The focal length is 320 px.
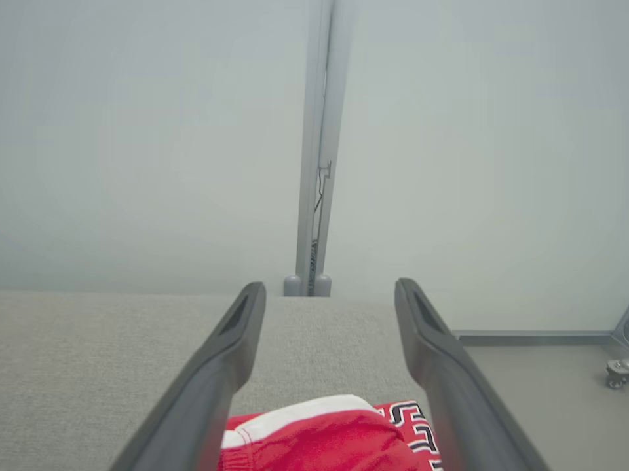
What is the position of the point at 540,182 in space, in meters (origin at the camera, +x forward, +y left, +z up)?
(0.581, -0.418, 0.099)

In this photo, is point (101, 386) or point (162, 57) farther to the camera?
point (162, 57)

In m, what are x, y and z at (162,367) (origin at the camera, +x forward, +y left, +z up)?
(0.314, 0.152, -0.132)

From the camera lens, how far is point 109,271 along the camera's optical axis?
57.7 centimetres

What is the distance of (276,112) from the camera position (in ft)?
1.655

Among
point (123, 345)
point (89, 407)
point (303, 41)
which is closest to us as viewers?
point (89, 407)

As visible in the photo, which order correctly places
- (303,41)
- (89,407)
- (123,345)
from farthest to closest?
(303,41)
(123,345)
(89,407)

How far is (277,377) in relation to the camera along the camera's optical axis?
30.5 centimetres

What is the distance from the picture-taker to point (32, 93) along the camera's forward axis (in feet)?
1.524

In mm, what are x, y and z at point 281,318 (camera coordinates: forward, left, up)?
(398, 42, -104)

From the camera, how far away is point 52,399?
0.911 ft

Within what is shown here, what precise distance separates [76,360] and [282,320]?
0.715 feet

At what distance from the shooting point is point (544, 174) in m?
0.576

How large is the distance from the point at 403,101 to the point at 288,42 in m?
0.186

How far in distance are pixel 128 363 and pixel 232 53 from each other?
414 millimetres

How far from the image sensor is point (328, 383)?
29.6 centimetres

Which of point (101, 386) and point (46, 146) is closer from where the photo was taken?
point (101, 386)

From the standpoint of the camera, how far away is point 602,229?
2.063ft

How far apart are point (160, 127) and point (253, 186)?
0.523 feet

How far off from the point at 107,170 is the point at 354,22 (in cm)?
42.3

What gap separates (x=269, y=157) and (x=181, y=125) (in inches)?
5.40

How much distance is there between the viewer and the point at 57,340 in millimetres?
355
